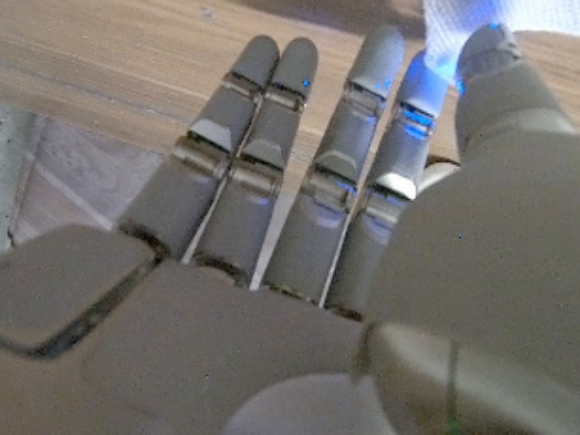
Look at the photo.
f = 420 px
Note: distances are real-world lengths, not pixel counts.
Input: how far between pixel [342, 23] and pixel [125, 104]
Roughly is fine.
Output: 32 centimeters
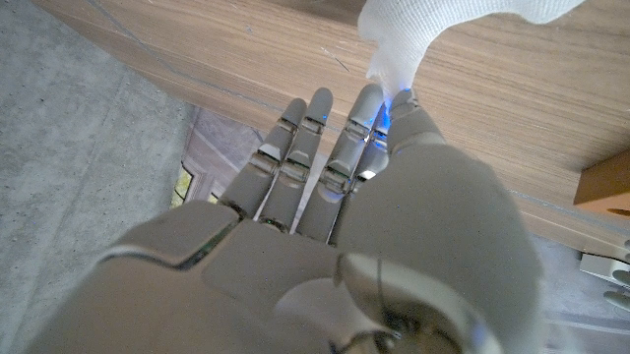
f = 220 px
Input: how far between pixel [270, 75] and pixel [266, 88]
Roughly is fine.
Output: 5 centimeters
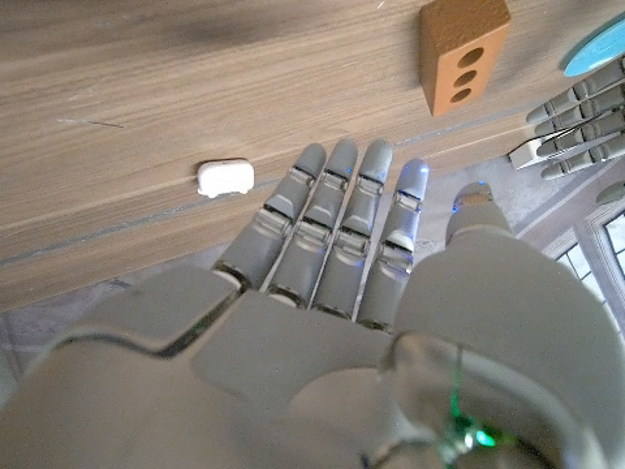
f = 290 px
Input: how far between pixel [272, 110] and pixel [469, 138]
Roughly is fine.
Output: 43 centimeters
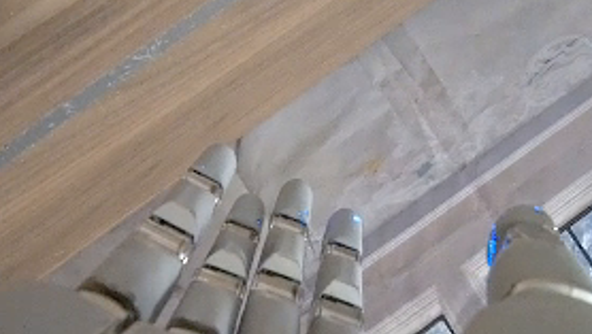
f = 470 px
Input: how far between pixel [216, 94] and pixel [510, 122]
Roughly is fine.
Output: 37 centimeters
